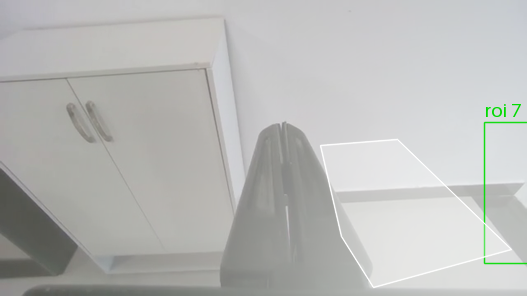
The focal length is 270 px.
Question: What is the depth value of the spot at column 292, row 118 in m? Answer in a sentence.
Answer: The spot at column 292, row 118 lies at roughly 0.887 metres from the camera.

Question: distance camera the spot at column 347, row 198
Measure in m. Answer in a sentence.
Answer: The spot at column 347, row 198 sits 1.134 metres from the camera.

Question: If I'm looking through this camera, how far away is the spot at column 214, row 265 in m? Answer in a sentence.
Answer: Seen from the camera, the spot at column 214, row 265 lies at a depth of 0.935 metres.

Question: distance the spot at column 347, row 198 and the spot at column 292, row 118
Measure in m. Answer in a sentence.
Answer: The spot at column 292, row 118 lies at a distance from the spot at column 347, row 198 of about 0.472 metres.

